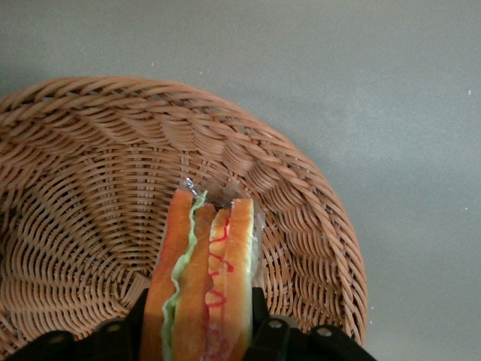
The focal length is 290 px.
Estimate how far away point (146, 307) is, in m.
0.123
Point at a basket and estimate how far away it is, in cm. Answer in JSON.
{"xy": [98, 150], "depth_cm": 18.1}
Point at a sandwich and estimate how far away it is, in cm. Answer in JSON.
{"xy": [198, 312], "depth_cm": 12.0}
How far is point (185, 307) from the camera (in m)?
0.121
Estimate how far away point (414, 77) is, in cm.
20.0
